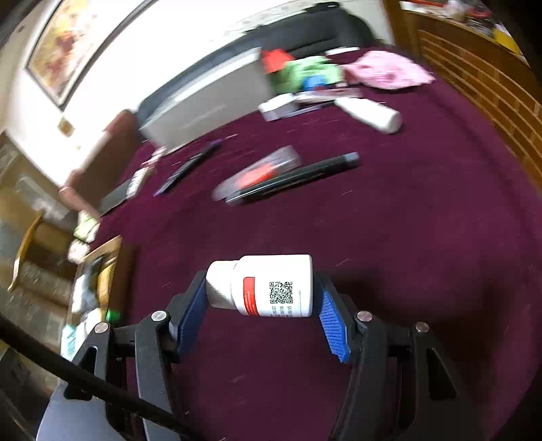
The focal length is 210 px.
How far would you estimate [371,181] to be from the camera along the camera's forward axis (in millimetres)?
185

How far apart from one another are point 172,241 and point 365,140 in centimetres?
28.6

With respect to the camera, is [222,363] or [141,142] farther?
[141,142]

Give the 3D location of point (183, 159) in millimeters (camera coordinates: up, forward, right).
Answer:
(131, 396, -158)

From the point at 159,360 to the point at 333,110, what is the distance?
339mm

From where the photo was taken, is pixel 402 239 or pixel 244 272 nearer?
pixel 244 272

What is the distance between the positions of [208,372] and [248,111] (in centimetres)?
41.4

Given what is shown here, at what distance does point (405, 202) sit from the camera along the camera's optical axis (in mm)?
157

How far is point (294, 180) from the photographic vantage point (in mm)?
219

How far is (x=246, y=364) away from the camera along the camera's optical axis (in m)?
0.149

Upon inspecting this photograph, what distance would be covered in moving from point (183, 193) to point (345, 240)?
10.39 inches

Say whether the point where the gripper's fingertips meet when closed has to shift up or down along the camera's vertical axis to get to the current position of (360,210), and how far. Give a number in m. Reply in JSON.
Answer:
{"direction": "up", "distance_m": 0.048}

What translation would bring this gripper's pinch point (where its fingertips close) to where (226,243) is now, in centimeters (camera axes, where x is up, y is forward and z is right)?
(1.4, 10.0, -3.8)

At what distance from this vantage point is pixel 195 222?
0.273m

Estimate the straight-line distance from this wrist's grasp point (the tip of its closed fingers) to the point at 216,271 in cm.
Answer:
3.6

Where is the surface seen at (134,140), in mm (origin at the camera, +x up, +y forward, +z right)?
(699, 1433, -1058)

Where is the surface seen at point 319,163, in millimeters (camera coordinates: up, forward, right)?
(63, 210, 63)

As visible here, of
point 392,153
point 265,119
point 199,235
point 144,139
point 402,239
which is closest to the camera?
point 402,239

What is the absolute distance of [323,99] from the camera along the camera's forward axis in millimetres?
284

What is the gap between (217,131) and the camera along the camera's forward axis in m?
0.389

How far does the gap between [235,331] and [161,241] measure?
0.187 meters

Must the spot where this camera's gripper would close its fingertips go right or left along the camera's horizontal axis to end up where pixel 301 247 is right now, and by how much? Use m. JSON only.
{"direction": "right", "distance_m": 0.036}

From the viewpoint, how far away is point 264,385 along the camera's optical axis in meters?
0.133

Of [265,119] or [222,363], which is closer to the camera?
[222,363]

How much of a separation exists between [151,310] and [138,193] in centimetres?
30.8

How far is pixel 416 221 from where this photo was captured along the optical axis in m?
0.144

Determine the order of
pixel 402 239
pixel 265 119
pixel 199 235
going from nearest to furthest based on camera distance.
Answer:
pixel 402 239 → pixel 199 235 → pixel 265 119
